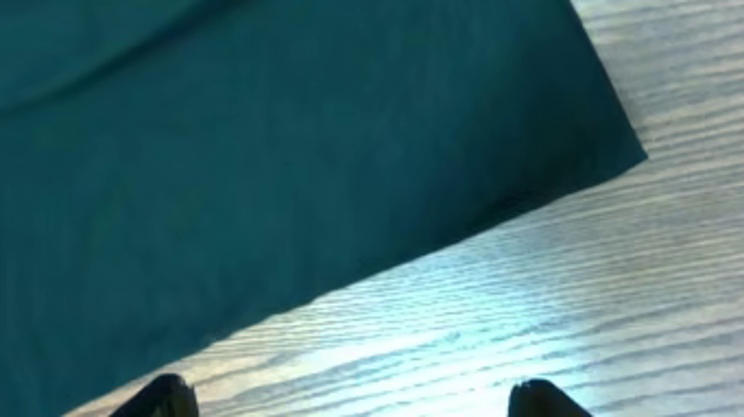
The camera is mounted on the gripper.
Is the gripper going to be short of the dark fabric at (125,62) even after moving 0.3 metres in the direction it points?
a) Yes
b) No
b) No
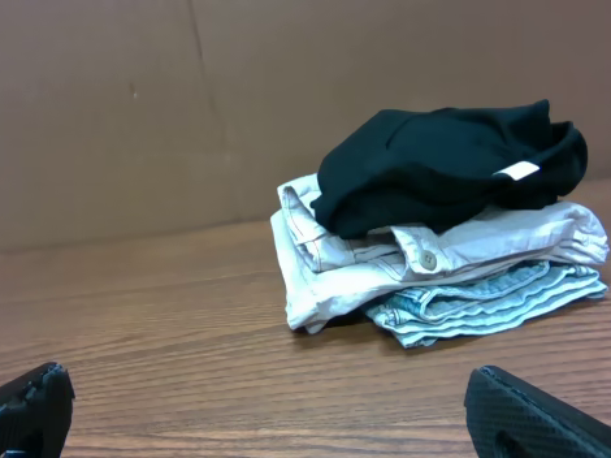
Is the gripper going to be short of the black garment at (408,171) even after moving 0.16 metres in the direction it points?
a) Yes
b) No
a) Yes
